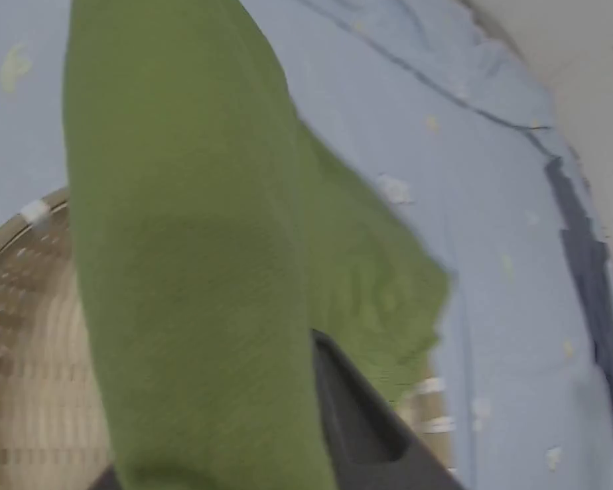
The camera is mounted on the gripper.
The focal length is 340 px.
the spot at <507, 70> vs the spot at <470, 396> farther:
the spot at <507, 70>
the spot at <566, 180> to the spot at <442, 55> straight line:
55.2 cm
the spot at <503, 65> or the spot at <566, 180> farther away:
the spot at <566, 180>
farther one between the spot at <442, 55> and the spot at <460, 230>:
the spot at <442, 55>
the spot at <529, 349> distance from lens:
44.2 cm
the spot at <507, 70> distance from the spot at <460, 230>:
56.7 cm
